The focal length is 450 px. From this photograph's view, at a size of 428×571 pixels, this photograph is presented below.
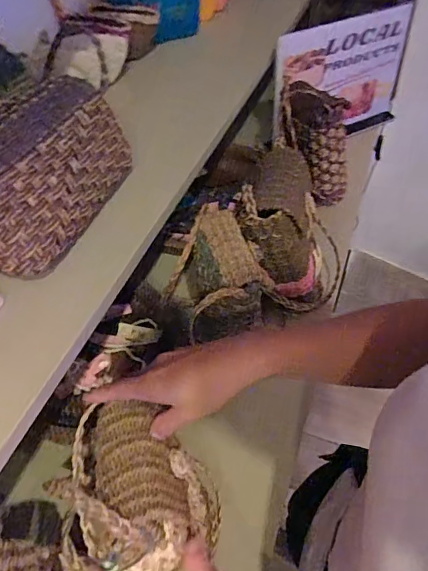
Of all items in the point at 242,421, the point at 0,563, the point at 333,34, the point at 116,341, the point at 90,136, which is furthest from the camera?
the point at 333,34

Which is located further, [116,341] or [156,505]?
[116,341]

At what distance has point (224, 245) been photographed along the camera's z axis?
1.583ft

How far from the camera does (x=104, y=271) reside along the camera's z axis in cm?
132.3

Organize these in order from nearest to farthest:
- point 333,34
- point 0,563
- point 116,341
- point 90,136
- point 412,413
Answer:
point 412,413 < point 0,563 < point 90,136 < point 116,341 < point 333,34

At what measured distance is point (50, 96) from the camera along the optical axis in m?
0.44

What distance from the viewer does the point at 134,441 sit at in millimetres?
406

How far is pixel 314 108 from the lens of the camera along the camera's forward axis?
2.081 ft

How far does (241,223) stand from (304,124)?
0.24 meters

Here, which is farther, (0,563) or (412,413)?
(0,563)

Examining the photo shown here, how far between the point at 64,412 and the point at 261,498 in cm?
25.3

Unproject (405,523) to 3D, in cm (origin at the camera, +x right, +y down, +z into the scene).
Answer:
(10.3, 12.7, 24.0)

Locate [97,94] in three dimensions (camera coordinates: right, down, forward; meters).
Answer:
(-0.122, -0.200, 0.472)

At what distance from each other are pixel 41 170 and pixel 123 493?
28.9 cm

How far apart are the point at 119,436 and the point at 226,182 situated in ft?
1.72

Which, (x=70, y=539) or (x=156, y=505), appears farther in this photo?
(x=70, y=539)

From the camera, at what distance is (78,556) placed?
0.40 metres

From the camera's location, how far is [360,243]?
1.71m

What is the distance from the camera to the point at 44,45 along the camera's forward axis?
2.094 ft

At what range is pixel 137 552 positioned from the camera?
0.34 metres

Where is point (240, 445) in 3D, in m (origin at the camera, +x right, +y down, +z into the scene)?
(0.033, 0.188, 0.533)

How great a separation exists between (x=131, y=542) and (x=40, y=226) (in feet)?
0.89

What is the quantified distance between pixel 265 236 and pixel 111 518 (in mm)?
321
